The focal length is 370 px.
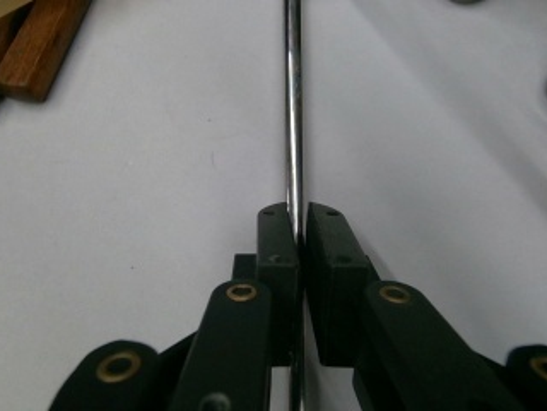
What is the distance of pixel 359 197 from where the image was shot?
0.389 feet

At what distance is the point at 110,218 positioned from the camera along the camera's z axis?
117mm

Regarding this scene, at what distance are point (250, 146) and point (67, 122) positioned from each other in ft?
0.22

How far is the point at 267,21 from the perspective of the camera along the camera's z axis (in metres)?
0.14

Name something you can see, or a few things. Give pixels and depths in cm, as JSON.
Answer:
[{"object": "thin metal rod", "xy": [291, 103], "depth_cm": 12.8}]

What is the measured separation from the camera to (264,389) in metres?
0.05

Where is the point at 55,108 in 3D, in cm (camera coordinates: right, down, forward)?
(-7.9, -3.5, 13.1)

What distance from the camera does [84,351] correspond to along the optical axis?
0.10m

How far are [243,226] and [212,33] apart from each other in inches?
3.05

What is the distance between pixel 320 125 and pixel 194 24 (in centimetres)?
6.5

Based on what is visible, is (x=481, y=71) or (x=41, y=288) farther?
(x=481, y=71)

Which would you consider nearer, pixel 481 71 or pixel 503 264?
pixel 503 264

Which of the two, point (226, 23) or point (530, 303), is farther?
point (226, 23)

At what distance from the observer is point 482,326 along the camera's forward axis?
4.17 inches

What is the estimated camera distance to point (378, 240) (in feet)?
0.37

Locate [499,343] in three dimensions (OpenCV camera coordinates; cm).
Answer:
(6.2, 3.8, 10.4)

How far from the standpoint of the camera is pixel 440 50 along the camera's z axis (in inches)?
5.37

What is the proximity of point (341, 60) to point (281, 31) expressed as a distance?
26 mm
